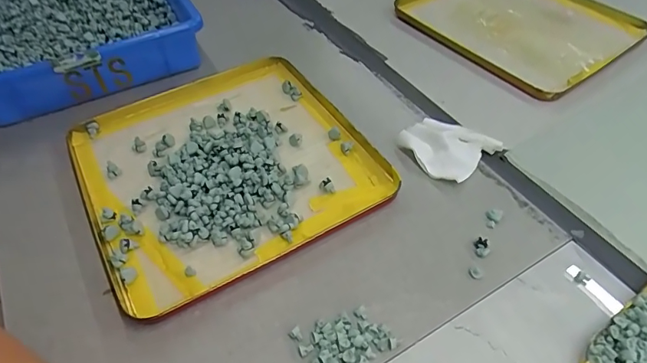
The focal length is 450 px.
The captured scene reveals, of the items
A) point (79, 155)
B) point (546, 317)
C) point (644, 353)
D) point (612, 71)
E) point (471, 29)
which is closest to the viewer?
point (644, 353)

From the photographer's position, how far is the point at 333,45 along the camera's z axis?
22.06 inches

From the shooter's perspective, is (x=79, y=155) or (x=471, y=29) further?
(x=471, y=29)

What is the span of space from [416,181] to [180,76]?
320 millimetres

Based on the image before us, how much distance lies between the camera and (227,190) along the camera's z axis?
0.39 meters

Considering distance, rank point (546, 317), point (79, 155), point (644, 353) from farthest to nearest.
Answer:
point (79, 155)
point (546, 317)
point (644, 353)

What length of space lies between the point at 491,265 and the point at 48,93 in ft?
1.53

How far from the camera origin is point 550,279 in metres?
0.34

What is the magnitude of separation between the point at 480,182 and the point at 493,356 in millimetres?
155

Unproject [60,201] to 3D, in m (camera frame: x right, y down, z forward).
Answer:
(-0.246, 0.019, 0.424)

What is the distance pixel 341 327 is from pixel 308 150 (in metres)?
0.18

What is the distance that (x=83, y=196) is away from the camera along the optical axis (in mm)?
405

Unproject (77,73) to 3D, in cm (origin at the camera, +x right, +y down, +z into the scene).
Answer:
(-26.6, -11.7, 49.1)

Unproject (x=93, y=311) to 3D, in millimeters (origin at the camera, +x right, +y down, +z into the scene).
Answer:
(-171, 97, 337)

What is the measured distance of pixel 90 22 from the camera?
23.84 inches

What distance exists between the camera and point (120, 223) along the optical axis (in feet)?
1.25

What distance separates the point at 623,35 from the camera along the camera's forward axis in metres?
0.52

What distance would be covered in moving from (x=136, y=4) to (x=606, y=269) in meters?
0.63

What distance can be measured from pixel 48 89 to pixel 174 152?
161 millimetres

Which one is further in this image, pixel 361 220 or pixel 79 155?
pixel 79 155

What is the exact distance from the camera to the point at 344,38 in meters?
0.57

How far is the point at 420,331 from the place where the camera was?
1.034 ft

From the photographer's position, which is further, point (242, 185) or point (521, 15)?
point (521, 15)
